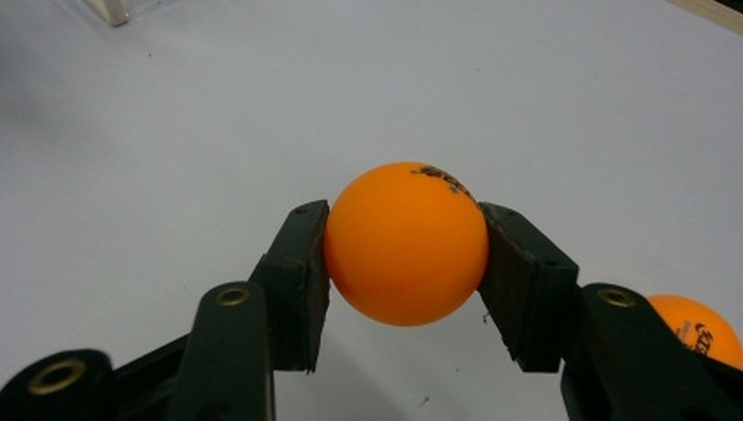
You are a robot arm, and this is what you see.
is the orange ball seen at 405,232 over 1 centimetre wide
yes
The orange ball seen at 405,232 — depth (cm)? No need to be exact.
7
